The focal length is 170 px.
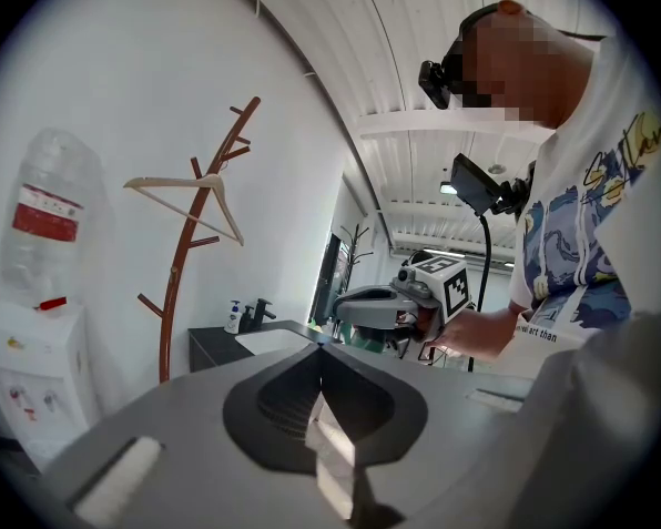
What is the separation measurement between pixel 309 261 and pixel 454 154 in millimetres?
2102

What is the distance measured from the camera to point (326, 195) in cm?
150.6

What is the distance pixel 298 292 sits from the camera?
1.365m

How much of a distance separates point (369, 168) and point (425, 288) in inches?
91.59

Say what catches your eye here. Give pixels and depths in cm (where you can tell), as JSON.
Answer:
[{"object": "rack", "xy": [173, 283], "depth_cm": 34.8}, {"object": "hanger", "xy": [189, 185]}]

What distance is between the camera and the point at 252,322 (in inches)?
36.00

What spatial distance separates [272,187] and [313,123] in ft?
2.505

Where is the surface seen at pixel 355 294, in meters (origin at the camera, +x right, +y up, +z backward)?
(0.036, -0.043, -0.239)

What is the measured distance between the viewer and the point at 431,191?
2374 millimetres

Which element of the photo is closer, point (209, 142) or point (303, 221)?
point (209, 142)

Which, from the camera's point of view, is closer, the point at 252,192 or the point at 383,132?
the point at 252,192

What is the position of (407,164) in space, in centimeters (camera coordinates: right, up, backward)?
(106.6, 136.0, -199.6)

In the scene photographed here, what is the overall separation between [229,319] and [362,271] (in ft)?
8.750

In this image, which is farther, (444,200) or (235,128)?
(444,200)

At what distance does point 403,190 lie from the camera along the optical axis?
2.595 metres

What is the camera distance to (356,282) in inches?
117.90

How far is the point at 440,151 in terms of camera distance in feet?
5.184

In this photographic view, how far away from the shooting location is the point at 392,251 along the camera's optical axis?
4.836 metres
